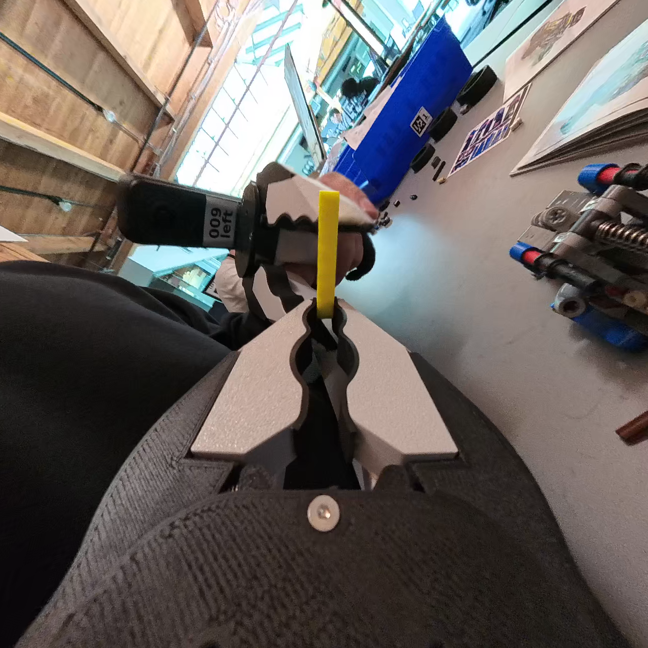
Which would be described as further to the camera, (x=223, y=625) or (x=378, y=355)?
(x=378, y=355)

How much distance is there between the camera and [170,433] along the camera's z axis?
0.221 ft

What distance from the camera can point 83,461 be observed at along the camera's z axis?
163 mm

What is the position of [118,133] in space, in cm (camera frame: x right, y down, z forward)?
(-278.1, -258.0, 367.6)

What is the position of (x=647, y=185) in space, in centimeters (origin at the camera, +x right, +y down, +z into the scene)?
(9.7, -4.1, 8.1)

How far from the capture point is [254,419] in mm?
71

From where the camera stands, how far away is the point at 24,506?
13.8 centimetres

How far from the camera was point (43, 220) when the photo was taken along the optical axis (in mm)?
3370

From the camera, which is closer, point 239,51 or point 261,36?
point 239,51

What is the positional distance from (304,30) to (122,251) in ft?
14.871

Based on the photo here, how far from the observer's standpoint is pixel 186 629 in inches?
1.48

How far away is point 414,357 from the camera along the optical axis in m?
0.092

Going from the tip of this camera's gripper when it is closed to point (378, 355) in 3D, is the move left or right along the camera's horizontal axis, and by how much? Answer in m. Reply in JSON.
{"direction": "right", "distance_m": 0.019}

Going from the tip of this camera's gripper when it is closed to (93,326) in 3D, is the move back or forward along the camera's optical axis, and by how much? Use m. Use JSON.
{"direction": "forward", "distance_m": 0.077}

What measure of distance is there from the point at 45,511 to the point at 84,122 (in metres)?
4.707

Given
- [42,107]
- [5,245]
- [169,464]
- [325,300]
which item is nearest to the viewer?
[169,464]

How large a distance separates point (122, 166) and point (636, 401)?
5482mm

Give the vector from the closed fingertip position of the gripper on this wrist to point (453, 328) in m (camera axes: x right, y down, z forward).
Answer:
(0.094, 0.018, 0.044)

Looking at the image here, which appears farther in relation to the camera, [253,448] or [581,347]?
[581,347]

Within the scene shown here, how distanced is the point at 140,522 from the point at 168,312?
0.330m

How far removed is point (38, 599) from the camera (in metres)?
0.122

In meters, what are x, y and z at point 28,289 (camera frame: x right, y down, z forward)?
(-0.254, -0.029, 0.233)

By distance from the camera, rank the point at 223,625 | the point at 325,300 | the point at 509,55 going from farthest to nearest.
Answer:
the point at 509,55 > the point at 325,300 > the point at 223,625

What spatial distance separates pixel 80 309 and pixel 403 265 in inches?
12.70

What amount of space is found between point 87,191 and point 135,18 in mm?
2076

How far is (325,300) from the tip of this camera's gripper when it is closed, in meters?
0.030

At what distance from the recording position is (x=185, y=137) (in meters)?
4.299
